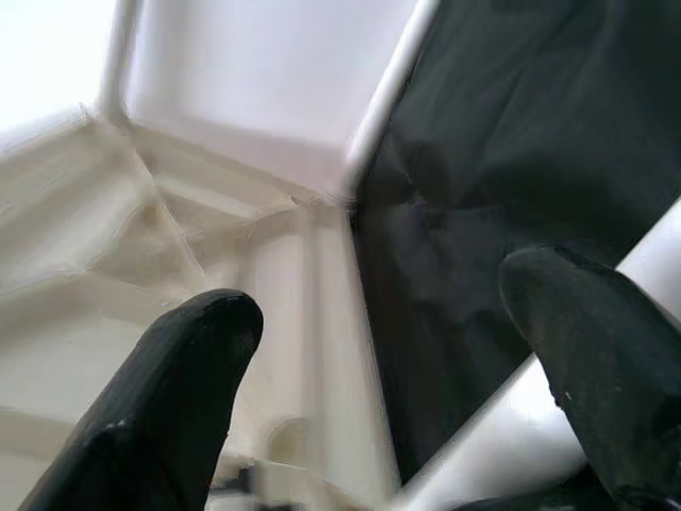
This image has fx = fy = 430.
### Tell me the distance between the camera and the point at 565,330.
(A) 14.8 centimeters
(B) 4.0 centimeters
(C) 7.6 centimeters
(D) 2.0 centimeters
(C) 7.6 centimeters

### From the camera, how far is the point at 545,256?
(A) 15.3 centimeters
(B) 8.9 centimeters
(B) 8.9 centimeters

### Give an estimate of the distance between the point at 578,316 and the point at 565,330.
0.5 centimeters

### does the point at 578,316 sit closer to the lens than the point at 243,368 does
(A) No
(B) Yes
(B) Yes

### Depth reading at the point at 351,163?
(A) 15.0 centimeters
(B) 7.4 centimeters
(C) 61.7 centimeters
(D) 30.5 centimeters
(C) 61.7 centimeters

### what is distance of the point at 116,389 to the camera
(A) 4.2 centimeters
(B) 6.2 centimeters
(B) 6.2 centimeters

